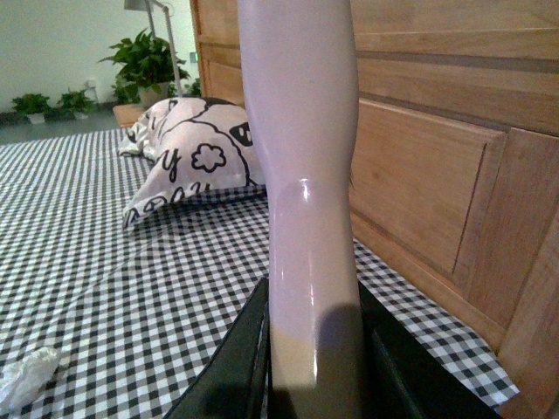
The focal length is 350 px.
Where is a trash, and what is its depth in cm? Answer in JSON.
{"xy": [26, 378], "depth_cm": 39.6}
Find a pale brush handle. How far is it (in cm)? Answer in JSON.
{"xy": [301, 167], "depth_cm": 9.4}
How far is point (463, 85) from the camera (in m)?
0.402
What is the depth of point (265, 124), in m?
0.103
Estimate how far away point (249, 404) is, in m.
0.061
